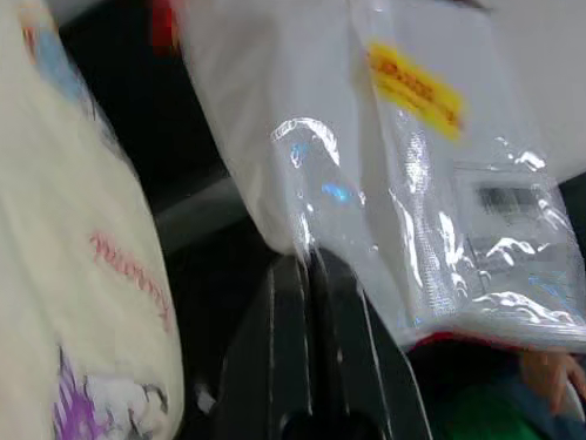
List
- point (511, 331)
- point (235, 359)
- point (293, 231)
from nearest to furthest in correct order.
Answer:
point (235, 359)
point (293, 231)
point (511, 331)

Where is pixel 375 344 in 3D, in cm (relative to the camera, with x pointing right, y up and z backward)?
(1.3, -2.0, -7.7)

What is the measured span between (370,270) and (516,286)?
52mm

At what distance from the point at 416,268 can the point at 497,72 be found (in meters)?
0.096

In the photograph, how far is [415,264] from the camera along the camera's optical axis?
0.126 metres

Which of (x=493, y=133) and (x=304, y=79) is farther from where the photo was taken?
(x=493, y=133)

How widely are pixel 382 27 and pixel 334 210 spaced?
0.072m

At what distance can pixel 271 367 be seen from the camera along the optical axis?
71 millimetres

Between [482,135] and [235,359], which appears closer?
[235,359]

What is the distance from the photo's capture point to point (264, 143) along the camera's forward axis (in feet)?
0.387

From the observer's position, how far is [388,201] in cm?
12.8

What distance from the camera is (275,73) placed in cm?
12.5

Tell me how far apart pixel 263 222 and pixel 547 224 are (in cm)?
9.7

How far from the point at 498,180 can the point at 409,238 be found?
0.049 meters

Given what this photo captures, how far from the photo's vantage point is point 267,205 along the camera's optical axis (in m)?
0.113

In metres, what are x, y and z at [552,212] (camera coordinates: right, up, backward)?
(0.083, 0.002, -0.157)

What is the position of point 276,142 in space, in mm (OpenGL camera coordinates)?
(-4, 19, -116)

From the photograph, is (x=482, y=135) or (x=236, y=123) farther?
(x=482, y=135)

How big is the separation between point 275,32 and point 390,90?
0.126ft

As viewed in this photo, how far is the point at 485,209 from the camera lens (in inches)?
5.89

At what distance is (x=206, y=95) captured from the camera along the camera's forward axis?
0.436 ft

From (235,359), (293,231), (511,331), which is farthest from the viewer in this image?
(511,331)

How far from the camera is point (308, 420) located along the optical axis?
0.068 m
